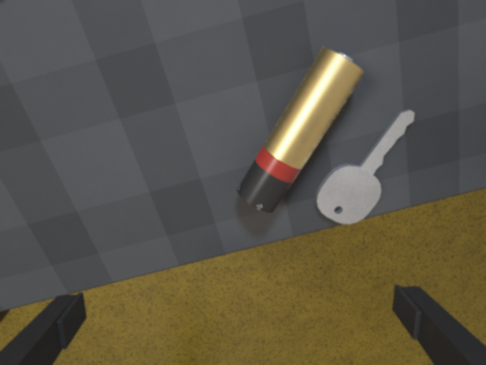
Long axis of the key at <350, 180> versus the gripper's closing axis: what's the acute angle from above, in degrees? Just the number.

59

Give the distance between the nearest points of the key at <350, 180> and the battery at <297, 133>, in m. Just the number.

0.017

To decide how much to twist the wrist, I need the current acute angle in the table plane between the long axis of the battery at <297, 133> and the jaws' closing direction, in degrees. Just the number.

60

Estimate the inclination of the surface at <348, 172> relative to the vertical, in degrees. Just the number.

90

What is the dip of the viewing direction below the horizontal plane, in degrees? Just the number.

66

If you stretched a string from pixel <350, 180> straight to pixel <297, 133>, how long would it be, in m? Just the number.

0.041

